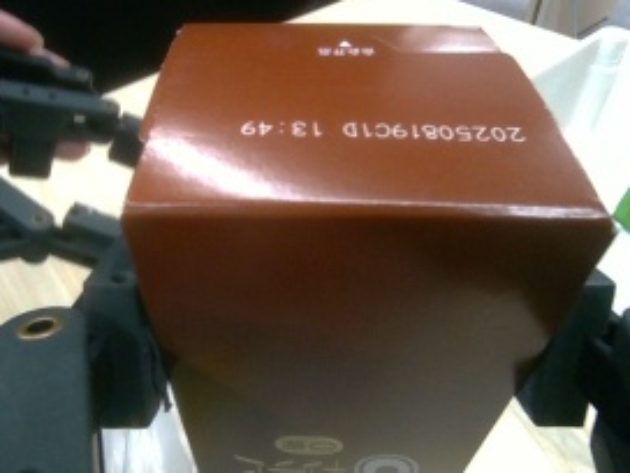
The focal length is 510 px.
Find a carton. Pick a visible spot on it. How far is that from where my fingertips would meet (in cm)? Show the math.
Where the fingertips would meet: pixel (320, 225), depth ≈ 11.2 cm
Carton: pixel (357, 239), depth ≈ 5.9 cm
Forward = object depth − fingertip depth = 5.9 − 11.2 = -5.3 cm
Right of the fingertips ≈ 0.0 cm
Down from the fingertips ≈ -0.1 cm
Straight-line distance = √(forward² + right² + down²) = √((-5.3)² + 0.0² + (-0.1)²) = 5.3 cm
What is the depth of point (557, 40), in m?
0.55
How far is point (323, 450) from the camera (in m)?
0.10
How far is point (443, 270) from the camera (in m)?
0.06
